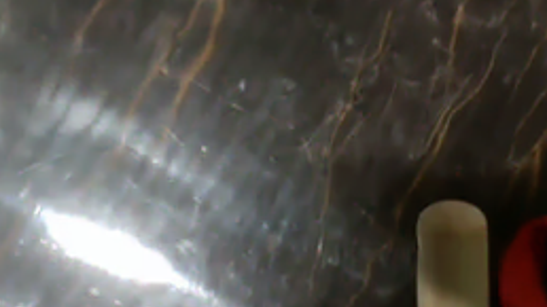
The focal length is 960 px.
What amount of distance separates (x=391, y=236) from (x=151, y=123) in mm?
107

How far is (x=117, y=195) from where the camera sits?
1.267 feet

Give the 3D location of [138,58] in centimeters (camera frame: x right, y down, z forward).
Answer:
(-5.4, -3.8, 39.1)

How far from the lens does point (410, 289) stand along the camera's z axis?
387mm

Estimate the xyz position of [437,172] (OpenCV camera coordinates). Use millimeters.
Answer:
(67, 8, 391)

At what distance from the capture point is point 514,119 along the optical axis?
15.50 inches

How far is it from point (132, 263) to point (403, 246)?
11.0 cm

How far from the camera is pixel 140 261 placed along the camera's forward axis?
0.385m

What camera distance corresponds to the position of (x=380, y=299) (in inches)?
15.22

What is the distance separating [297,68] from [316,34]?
0.053ft

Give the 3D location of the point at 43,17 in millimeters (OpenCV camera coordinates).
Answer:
(-92, -54, 391)

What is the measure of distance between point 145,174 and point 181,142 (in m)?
0.019

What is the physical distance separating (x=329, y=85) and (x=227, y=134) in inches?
1.81

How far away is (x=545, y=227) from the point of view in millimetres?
375

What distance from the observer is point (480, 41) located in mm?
396

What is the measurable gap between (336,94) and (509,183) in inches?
3.16

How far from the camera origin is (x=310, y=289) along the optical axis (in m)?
0.386

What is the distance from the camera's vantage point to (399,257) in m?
0.388
